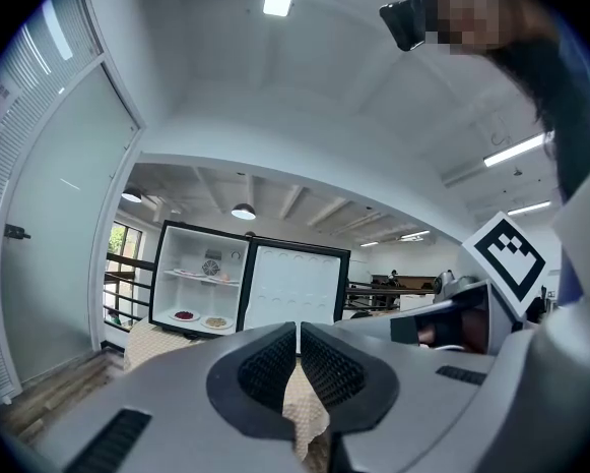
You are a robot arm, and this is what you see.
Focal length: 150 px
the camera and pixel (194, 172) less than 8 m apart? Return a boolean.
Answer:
true
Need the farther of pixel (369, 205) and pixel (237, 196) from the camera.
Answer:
The more distant is pixel (237, 196).
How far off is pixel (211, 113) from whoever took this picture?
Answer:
Its depth is about 1.66 m.
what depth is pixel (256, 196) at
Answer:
Roughly 4.64 m from the viewpoint.
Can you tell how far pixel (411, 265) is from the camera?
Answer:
5.01 m.
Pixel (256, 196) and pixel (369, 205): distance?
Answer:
~3.50 m
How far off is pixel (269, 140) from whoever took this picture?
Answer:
It's about 1.74 m away.
